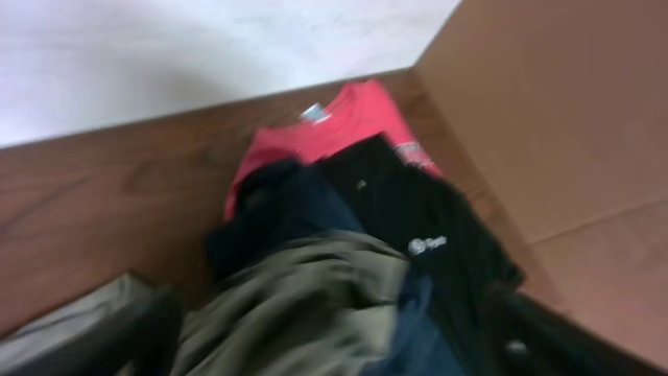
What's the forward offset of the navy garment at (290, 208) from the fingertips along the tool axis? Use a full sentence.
Projected onto the approach axis, the distance from the fingertips to the navy garment at (290, 208) comes to 29.1 cm.
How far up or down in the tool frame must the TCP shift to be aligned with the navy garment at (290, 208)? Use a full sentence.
The up/down offset of the navy garment at (290, 208) from the tool axis, in the tool frame, is 12.3 cm down.
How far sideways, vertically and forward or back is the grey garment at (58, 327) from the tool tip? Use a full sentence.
To touch the grey garment at (58, 327), the robot must shift its gripper 28.0 cm left, 20.3 cm down and 17.9 cm forward.
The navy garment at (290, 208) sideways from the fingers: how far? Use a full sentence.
Taken left-right from the claw, the navy garment at (290, 208) is located 5.1 cm left.
